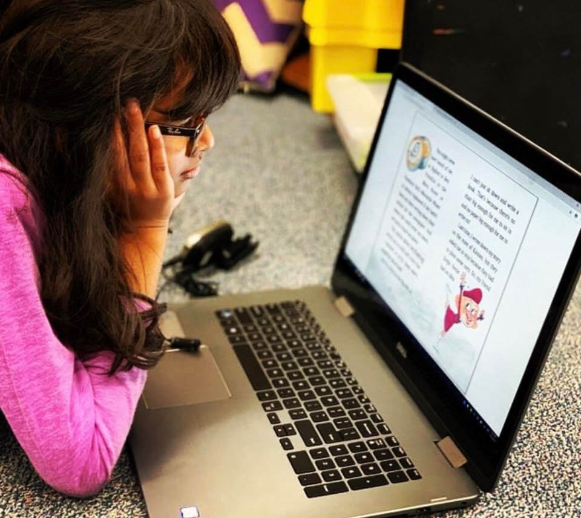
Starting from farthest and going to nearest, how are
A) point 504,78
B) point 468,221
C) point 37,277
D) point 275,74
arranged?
point 275,74 → point 504,78 → point 468,221 → point 37,277

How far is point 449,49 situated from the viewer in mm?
1077

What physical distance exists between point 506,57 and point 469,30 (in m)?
0.07

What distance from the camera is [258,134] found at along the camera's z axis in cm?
140

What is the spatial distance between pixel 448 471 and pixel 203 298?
1.24 feet

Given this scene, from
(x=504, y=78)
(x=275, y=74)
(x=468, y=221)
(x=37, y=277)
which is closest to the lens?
(x=37, y=277)

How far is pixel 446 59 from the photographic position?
1.08 meters

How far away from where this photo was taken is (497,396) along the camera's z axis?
711 mm

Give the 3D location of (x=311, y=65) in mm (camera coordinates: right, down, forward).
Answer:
(34, -310, 1378)

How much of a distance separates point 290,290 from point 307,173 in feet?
1.10

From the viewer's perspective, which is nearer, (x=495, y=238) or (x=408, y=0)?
(x=495, y=238)

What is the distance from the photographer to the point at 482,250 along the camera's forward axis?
0.76 m

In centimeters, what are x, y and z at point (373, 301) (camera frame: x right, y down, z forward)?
(9, 5, 94)

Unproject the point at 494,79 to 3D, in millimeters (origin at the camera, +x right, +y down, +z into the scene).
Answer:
(244, -215, 1031)

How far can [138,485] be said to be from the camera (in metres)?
0.72

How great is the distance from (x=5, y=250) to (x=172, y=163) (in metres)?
0.18

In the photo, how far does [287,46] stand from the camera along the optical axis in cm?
145

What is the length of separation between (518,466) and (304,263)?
42 cm

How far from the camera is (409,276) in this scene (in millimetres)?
875

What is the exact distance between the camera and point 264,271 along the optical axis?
1.07 meters

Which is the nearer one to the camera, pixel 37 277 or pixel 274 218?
pixel 37 277

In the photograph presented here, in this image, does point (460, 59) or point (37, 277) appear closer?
point (37, 277)

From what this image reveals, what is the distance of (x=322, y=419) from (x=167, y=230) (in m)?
0.22
